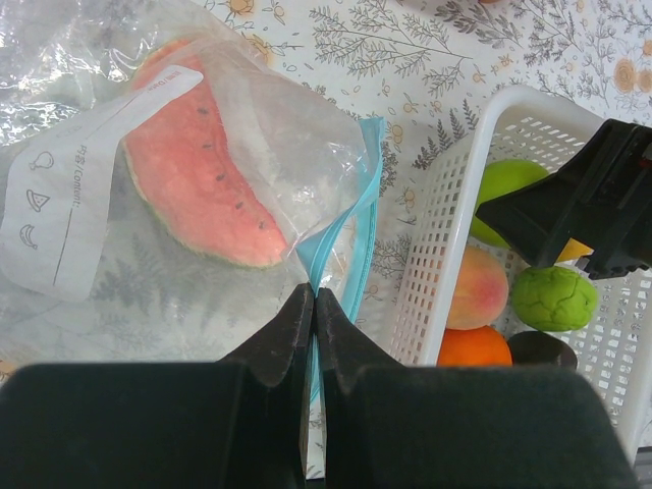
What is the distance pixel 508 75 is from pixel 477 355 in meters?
0.281

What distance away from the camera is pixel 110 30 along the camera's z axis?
0.269 metres

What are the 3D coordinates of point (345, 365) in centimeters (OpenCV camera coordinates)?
(0.5, 2.3, 7.8)

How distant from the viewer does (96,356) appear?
283mm

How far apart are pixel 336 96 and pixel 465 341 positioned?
0.239 metres

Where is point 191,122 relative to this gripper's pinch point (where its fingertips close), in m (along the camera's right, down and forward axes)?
(-0.075, -0.093, 0.090)

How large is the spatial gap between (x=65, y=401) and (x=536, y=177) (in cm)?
36.5

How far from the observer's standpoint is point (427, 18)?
362 mm

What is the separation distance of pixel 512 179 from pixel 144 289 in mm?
304

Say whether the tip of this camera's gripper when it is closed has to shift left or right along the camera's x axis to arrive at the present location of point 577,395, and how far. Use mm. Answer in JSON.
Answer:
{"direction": "right", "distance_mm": 23}

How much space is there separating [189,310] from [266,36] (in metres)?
0.220

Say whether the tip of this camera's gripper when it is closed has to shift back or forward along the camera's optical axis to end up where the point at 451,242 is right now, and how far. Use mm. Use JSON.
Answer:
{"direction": "forward", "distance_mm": 119}

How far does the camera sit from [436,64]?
370mm

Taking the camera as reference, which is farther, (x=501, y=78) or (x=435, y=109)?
(x=501, y=78)

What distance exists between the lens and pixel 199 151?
0.789ft

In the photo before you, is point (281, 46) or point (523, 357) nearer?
point (281, 46)

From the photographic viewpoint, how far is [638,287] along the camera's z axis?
15.01 inches

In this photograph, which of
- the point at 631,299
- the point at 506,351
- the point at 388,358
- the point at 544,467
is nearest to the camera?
the point at 544,467

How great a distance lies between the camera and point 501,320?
1.375 ft

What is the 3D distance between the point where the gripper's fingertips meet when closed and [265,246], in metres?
0.111

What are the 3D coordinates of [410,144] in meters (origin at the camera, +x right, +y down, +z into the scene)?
(0.085, -0.096, 0.367)

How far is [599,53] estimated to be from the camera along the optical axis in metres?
0.453

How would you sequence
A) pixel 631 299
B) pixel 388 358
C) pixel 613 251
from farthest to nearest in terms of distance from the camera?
pixel 631 299, pixel 613 251, pixel 388 358

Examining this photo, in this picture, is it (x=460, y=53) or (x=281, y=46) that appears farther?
(x=460, y=53)

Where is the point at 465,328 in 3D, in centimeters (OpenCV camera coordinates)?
(12.4, 6.8, 33.7)

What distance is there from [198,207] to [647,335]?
0.417 m

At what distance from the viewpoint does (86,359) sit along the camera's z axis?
11.06 inches
